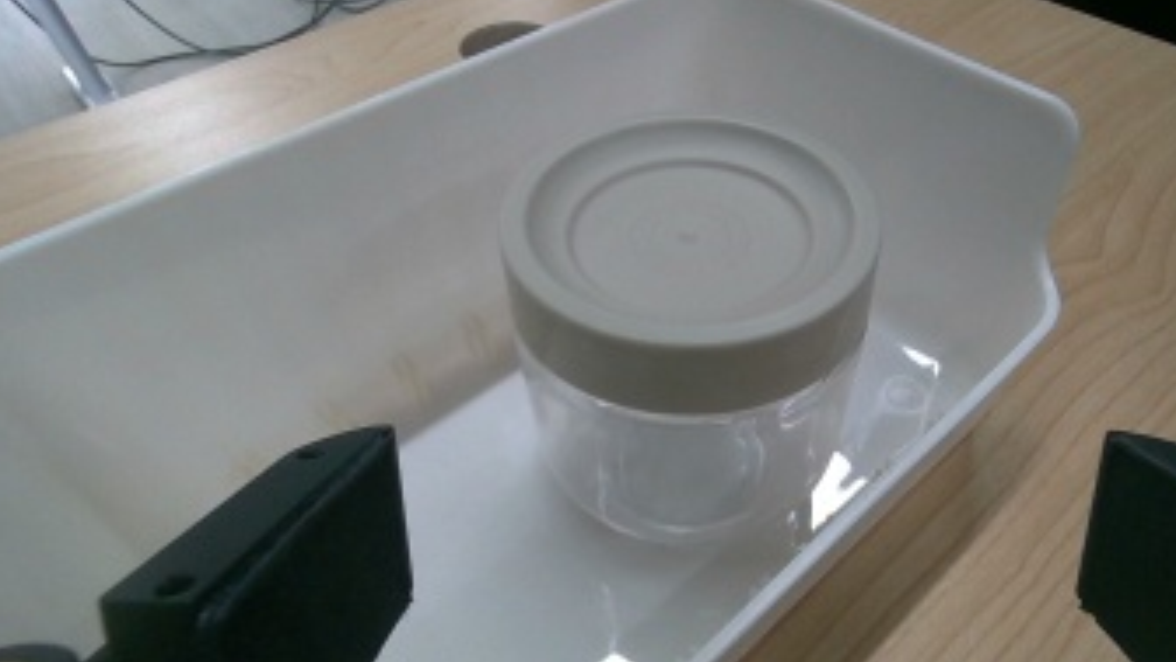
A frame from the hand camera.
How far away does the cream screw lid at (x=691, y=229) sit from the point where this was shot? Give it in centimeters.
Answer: From the viewpoint of this photo, the cream screw lid at (x=691, y=229) is 16.1 cm away.
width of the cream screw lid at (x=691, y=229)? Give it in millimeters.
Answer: Edge to edge, the cream screw lid at (x=691, y=229) spans 71 mm.
